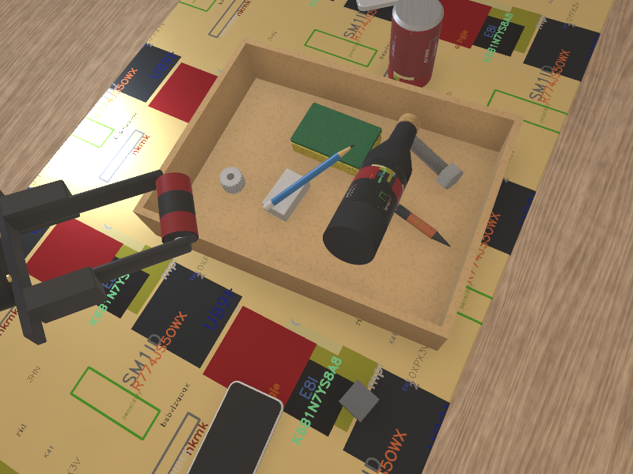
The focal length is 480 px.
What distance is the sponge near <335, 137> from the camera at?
About 26 inches
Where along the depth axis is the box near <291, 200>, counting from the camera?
About 25 inches
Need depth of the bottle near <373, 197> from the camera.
About 21 inches
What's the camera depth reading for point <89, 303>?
About 13 inches
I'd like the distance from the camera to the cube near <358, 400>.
About 21 inches
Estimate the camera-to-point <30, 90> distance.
About 79 inches
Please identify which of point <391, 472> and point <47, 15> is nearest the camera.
Point <391, 472>
